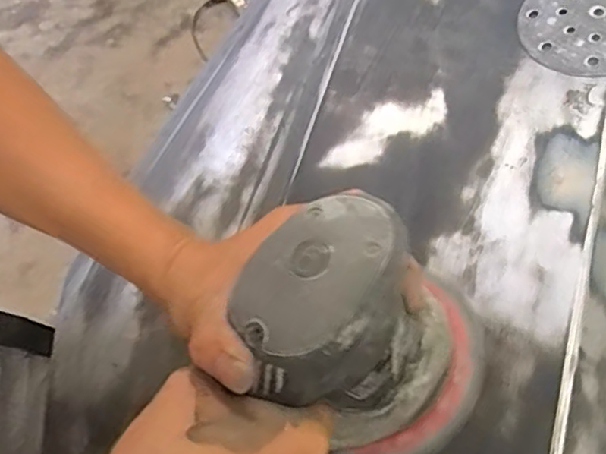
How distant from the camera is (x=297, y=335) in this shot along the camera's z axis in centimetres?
26.9

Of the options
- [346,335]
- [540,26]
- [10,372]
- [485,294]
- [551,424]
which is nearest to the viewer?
[346,335]

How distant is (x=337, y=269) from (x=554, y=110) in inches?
11.29

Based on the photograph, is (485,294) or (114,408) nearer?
(485,294)

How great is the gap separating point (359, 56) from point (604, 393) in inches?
14.62

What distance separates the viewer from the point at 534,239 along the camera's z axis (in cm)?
41.2

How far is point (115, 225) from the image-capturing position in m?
0.362

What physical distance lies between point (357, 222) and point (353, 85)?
0.951 ft

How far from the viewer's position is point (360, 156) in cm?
50.7

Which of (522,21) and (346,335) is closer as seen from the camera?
(346,335)

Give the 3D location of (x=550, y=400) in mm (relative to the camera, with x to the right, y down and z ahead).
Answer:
(162, 114, 361)

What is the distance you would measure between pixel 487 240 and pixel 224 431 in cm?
24.9

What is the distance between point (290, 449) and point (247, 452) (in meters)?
0.020

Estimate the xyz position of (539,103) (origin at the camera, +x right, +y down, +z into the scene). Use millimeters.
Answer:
(200, -105, 460)

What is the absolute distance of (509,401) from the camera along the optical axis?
1.221ft

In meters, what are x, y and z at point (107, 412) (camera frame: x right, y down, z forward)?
(-0.144, 0.142, 0.499)

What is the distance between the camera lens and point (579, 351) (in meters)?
0.366

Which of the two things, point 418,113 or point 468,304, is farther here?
point 418,113

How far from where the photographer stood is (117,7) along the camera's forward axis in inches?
76.16

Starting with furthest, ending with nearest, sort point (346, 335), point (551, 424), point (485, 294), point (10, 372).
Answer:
point (10, 372) → point (485, 294) → point (551, 424) → point (346, 335)

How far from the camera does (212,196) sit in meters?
0.559

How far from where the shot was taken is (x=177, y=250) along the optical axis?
0.355 m

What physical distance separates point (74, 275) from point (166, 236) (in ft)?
0.824
